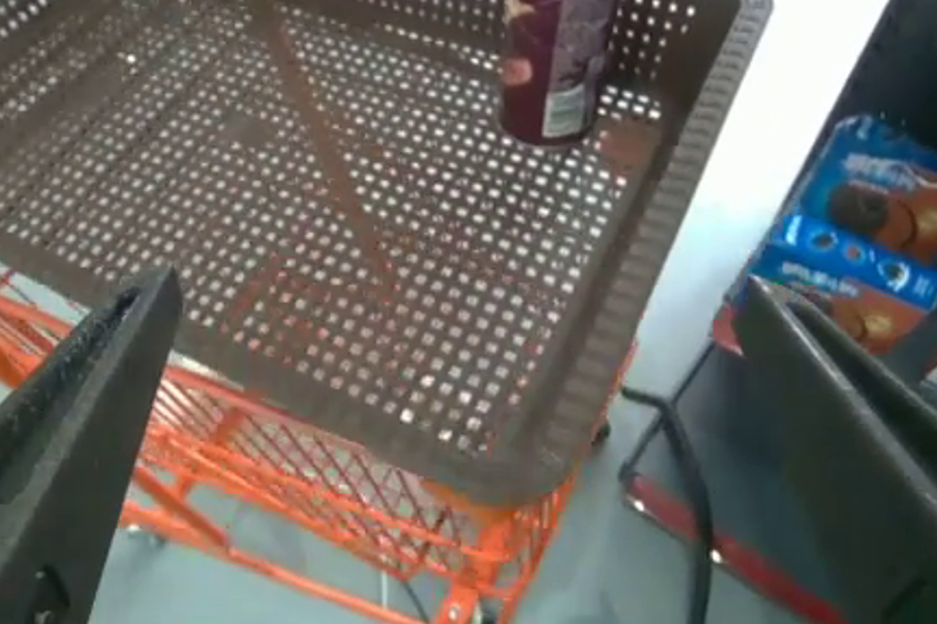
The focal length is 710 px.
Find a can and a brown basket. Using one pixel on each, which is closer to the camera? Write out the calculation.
Can: at (561, 70), depth ≈ 39.9 cm
Brown basket: at (205, 103), depth ≈ 50.6 cm
Depths: 39.9 < 50.6
Closer to the camera: can
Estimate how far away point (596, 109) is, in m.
0.444
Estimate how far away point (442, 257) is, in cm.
41.8
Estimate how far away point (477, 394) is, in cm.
37.4
